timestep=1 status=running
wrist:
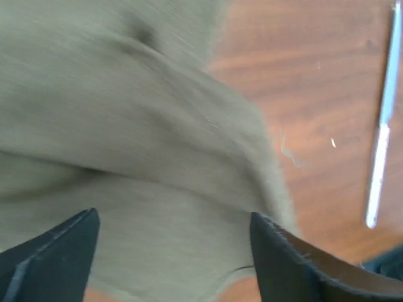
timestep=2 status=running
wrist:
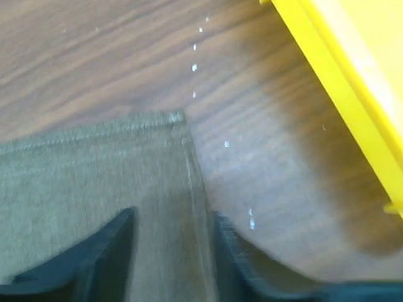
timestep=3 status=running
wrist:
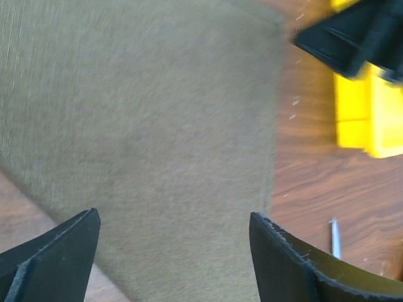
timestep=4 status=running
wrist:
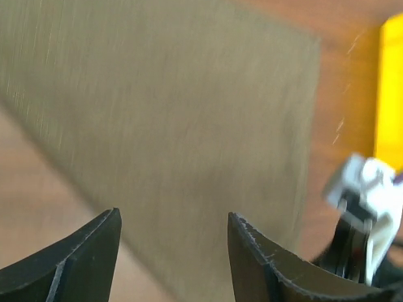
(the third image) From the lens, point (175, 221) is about 30.3 centimeters away.
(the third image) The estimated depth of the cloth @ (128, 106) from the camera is 27.5 centimeters.
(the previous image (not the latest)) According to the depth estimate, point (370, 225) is 51.1 centimeters from the camera.
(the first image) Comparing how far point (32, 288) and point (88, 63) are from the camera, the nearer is point (32, 288).
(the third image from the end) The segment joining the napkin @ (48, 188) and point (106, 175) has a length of 3.8 centimeters.
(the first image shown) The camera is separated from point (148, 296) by 23.8 centimeters.
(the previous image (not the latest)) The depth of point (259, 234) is 12.5 centimeters.
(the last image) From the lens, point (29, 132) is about 23.7 centimeters away.
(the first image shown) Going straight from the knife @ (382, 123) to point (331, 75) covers 9.6 centimeters.
